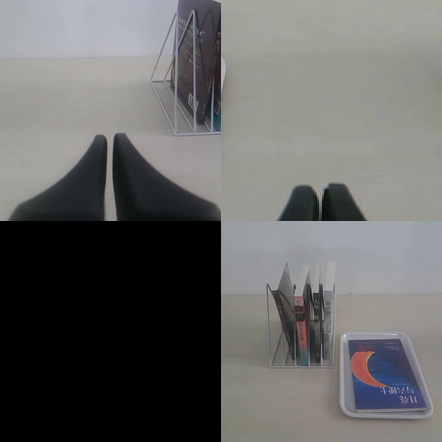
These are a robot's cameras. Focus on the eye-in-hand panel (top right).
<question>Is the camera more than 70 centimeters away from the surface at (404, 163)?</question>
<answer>no</answer>
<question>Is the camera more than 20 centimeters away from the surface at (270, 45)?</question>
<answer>yes</answer>
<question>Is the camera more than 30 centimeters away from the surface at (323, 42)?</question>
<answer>yes</answer>
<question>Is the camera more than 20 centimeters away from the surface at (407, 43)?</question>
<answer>yes</answer>
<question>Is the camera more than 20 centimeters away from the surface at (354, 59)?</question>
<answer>yes</answer>
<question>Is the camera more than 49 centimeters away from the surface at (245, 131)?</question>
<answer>no</answer>
